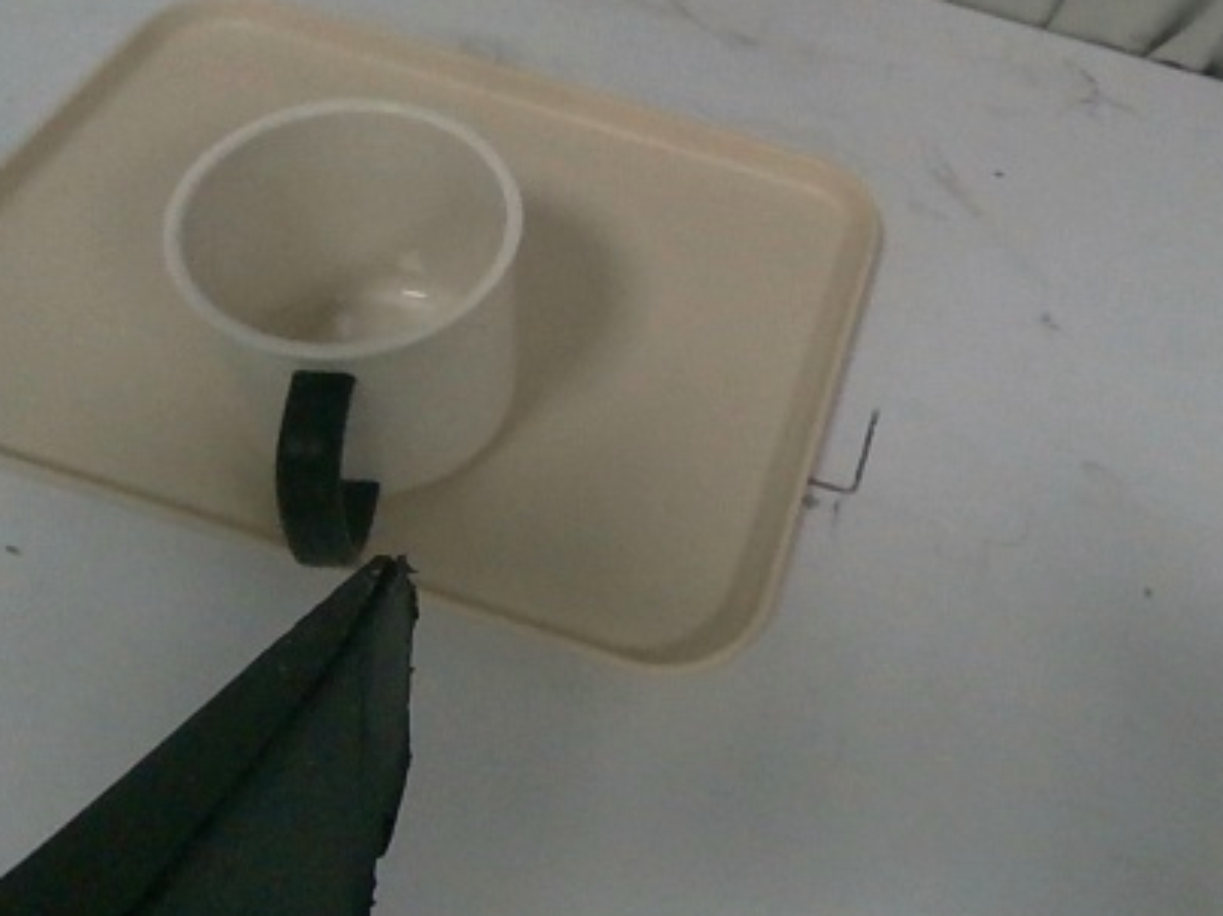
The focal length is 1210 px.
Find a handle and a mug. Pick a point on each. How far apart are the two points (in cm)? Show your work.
Handle: at (323, 505), depth ≈ 29.9 cm
Mug: at (344, 238), depth ≈ 40.0 cm
Offset across the image ≈ 7.7 cm
Depth offset = 40.0 - 29.9 = 10.1 cm
Distance = sqrt(offset across the image^2 + depth offset^2) = sqrt(7.7^2 + 10.1^2) = 12.7 cm
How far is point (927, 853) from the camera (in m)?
0.33
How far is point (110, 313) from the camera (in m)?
0.40
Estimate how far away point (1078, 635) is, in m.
0.38
